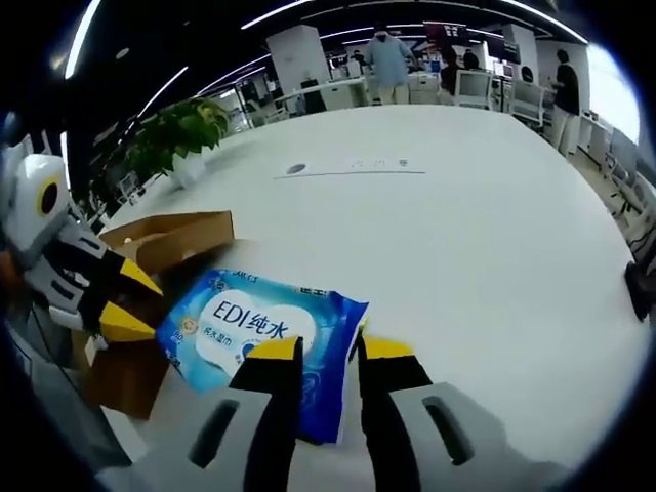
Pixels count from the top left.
Checking: how far is the spot at pixel (446, 179) from my camera right now? 28.8 centimetres
Is it more than 40 centimetres from the camera to the spot at pixel (205, 160)? yes
Is it the spot at pixel (186, 121) or the spot at pixel (194, 91) that's closer to the camera? the spot at pixel (186, 121)
If I'm looking through this camera, how far away is the spot at pixel (151, 169)? 48.9 centimetres
Please tell me the depth of the spot at pixel (181, 333) as seen from the camera. 15.0 centimetres
